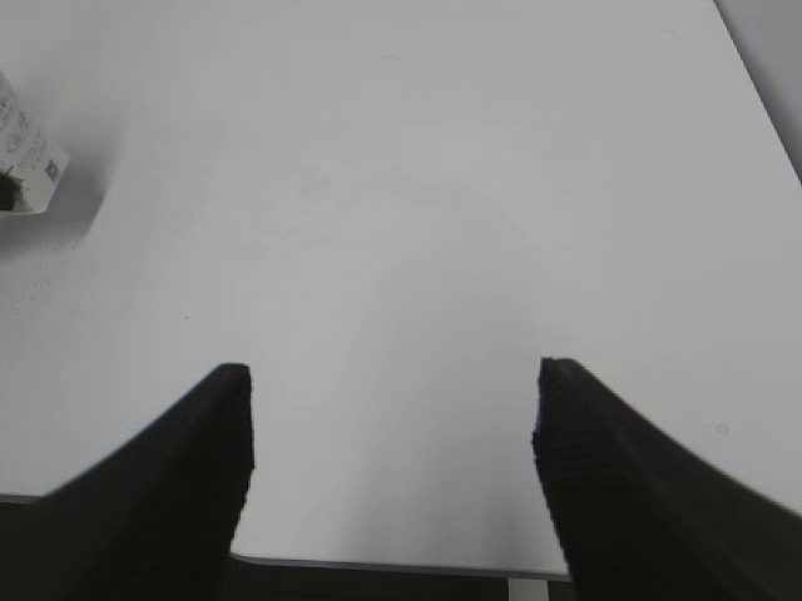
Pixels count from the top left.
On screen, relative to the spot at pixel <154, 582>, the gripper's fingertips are higher.
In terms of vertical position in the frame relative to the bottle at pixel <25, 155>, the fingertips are further down.
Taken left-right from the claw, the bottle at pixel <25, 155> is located 216 millimeters to the left.
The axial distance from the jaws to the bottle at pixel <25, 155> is 271 millimeters.
